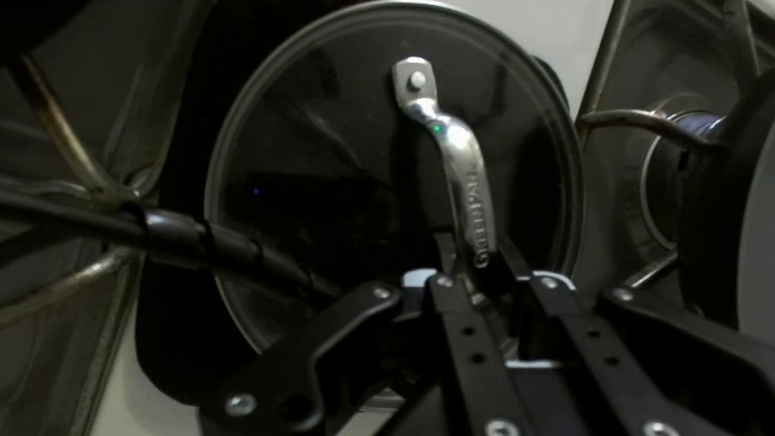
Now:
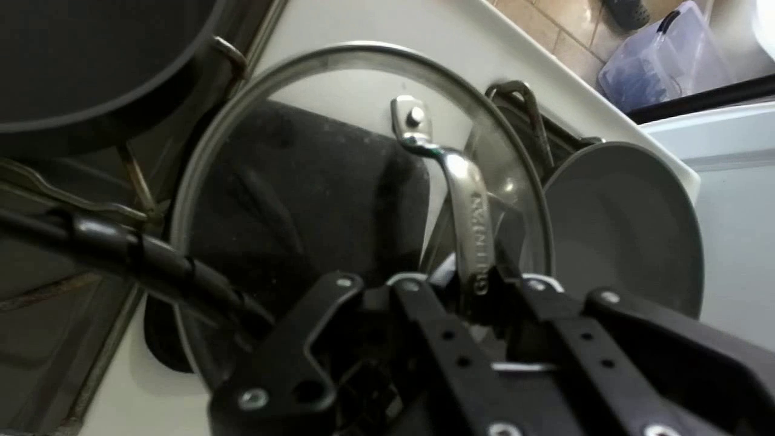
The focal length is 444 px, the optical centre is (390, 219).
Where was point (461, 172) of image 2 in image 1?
moved
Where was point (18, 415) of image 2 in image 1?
out of view
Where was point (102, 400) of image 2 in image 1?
out of view
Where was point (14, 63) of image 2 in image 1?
out of view
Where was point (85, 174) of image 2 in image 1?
[11, 137]
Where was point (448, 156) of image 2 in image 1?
moved
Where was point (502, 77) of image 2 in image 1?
out of view
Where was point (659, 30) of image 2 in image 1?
out of view
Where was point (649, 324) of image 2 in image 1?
on the gripper
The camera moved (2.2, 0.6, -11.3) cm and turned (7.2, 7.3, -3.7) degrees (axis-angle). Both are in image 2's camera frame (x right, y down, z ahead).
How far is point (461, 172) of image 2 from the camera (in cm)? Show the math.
In image 1: it moved, so can't triangulate
Estimated depth ≈ 15.7 cm
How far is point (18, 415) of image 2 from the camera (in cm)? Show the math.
In image 1: out of view, so can't triangulate
Estimated depth ≈ 24.5 cm
